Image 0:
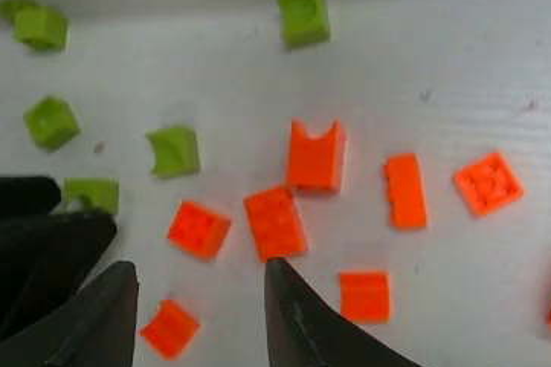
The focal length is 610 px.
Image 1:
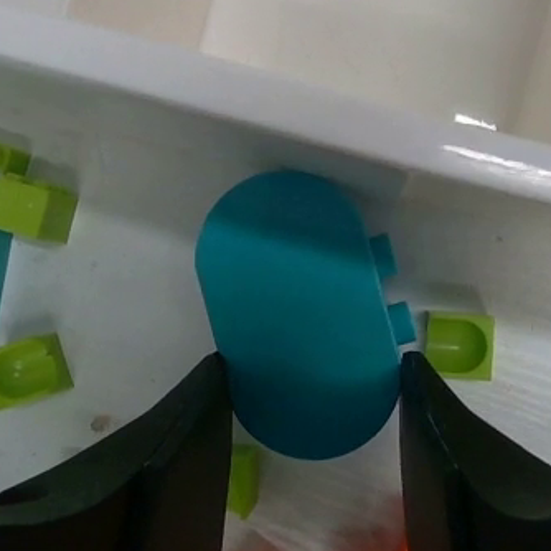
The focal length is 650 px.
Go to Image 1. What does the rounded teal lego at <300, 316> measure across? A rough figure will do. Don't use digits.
Four centimetres
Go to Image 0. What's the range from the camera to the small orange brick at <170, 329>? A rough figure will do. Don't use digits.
Twenty-two centimetres
